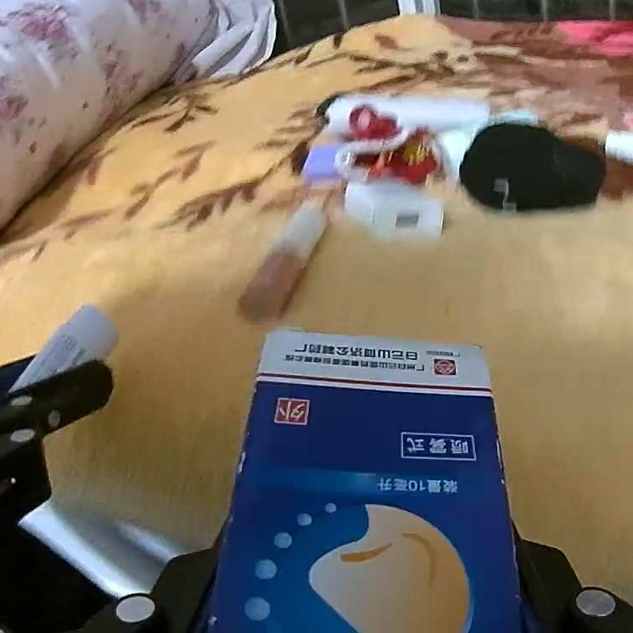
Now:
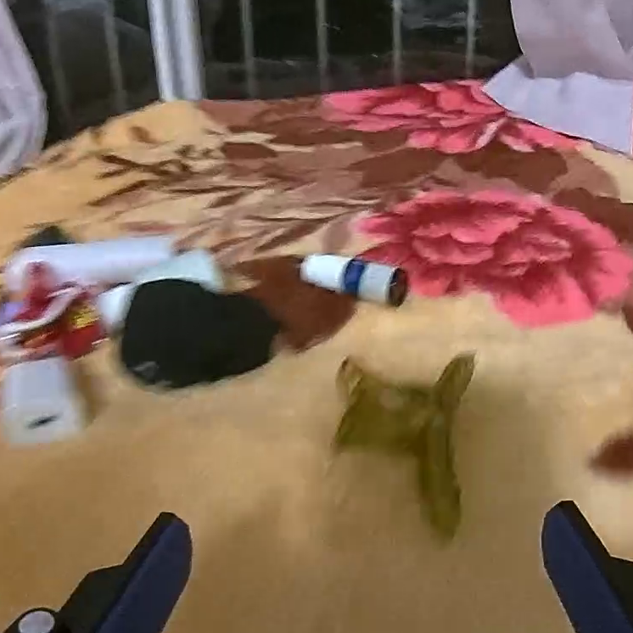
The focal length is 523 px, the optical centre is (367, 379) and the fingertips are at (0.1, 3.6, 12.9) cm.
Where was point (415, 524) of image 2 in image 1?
out of view
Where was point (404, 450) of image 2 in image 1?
out of view
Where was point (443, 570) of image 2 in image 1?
out of view
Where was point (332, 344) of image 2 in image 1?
out of view
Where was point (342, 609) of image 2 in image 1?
out of view
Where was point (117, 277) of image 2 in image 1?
[440, 128]
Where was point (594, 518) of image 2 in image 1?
out of view
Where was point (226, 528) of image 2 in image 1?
[626, 292]
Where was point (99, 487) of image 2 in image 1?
[490, 265]
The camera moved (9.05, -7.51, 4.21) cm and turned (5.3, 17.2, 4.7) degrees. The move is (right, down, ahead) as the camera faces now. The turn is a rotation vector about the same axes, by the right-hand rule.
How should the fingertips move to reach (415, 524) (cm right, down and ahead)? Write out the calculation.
In image 1: out of view, so can't triangulate
Estimated depth ≈ 17.2 cm
Right of the camera = (x - centre x) · depth / focal length = (415 - 367) · 17.2 / 523 = 1.6 cm
Down from the camera = (y - centre y) · depth / focal length = (524 - 379) · 17.2 / 523 = 4.8 cm
From the fingertips = (right, down, depth) - fingertips = (1.6, 4.8, 17.2) - (0.1, 3.6, 12.9) = (1.5, 1.2, 4.3) cm
Is that point where the fingertips would close? no
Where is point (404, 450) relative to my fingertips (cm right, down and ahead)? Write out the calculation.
In image 1: out of view, so can't triangulate
Estimated depth ≈ 20.3 cm
Right of the camera = (x - centre x) · depth / focal length = (404 - 367) · 20.3 / 523 = 1.4 cm
Down from the camera = (y - centre y) · depth / focal length = (450 - 379) · 20.3 / 523 = 2.8 cm
From the fingertips = (right, down, depth) - fingertips = (1.4, 2.8, 20.3) - (0.1, 3.6, 12.9) = (1.3, -0.8, 7.4) cm
Is that point where the fingertips would close? no
